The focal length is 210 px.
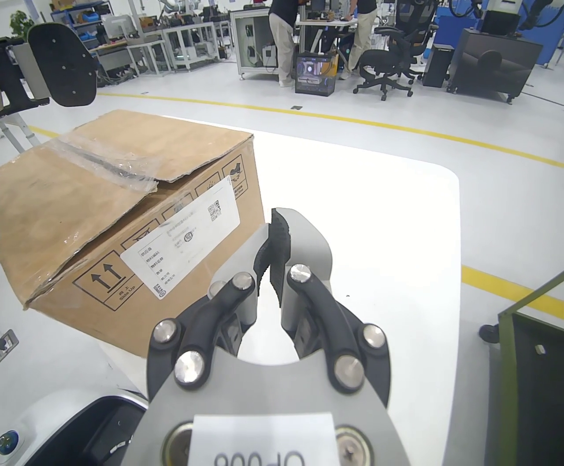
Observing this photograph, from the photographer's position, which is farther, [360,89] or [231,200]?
[360,89]

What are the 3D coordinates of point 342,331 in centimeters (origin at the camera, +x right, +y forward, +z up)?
(2.2, 6.7, -3.4)

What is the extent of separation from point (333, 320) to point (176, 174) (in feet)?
0.572

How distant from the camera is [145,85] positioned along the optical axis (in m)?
3.556

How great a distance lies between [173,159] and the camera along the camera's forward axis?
0.210m

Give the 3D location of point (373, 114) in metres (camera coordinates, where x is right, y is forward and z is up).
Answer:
(1.052, 2.170, 1.197)

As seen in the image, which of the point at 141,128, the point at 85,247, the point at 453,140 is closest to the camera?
the point at 85,247

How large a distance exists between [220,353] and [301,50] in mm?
3586

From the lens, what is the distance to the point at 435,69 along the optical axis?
2.593 metres

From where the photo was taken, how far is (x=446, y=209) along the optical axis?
35.8cm

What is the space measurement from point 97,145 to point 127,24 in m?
5.747

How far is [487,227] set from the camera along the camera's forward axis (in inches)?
42.99

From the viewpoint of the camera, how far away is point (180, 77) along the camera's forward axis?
12.385ft

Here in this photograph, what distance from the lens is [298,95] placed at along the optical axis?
2675mm

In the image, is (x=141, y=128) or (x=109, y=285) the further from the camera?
(x=141, y=128)

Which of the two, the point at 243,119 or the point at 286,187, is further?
the point at 243,119

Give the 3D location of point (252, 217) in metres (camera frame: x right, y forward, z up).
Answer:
(-0.032, 0.307, 0.013)

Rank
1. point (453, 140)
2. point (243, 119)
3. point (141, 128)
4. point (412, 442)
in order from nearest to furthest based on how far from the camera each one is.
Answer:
point (412, 442) → point (141, 128) → point (453, 140) → point (243, 119)

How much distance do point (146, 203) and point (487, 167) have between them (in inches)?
85.56

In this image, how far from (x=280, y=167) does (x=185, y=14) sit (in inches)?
212.82

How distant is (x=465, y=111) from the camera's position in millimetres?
2130

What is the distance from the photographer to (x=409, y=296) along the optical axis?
0.865 feet

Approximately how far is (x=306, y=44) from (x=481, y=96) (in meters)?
2.377
